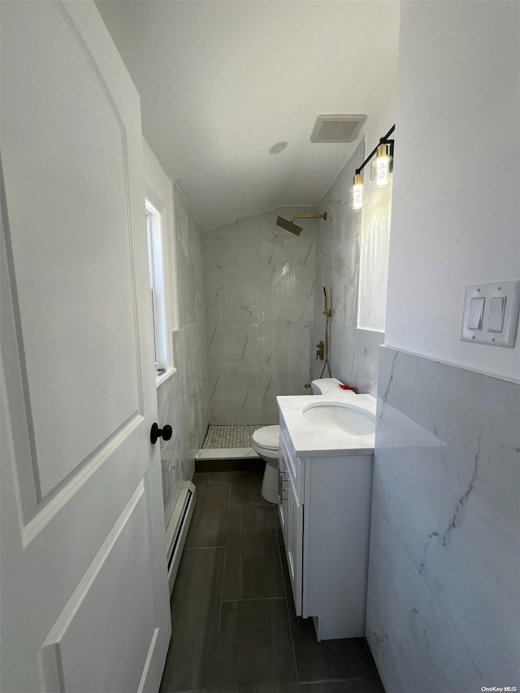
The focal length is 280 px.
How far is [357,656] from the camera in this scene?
1.10m

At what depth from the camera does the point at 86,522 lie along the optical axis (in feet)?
1.85

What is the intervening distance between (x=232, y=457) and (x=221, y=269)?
1877 millimetres

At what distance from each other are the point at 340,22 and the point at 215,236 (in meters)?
2.09

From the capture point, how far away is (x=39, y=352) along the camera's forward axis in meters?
0.44

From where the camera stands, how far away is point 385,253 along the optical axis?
143cm

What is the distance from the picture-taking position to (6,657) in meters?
0.36

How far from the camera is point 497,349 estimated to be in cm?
53

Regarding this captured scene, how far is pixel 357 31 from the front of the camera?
1.00 metres

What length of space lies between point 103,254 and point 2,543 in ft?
1.80

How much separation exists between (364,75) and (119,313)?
1.44m

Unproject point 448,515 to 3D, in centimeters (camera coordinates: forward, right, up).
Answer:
(66, 45, -40)

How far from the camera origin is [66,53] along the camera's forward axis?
1.68 ft

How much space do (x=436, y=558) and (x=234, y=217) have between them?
284 centimetres

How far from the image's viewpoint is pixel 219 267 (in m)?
2.96

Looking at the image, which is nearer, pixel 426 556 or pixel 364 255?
pixel 426 556

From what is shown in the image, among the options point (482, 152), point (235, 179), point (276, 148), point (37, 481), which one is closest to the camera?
point (37, 481)

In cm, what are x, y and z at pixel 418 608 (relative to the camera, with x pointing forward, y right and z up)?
(78, 44, -73)

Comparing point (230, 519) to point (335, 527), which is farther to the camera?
point (230, 519)

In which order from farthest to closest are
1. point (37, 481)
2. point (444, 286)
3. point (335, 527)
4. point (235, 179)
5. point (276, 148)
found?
point (235, 179)
point (276, 148)
point (335, 527)
point (444, 286)
point (37, 481)

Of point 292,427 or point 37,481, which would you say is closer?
point 37,481

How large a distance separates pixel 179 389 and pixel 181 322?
0.47m

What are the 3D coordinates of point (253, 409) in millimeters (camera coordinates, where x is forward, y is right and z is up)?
(3152, -78, -709)
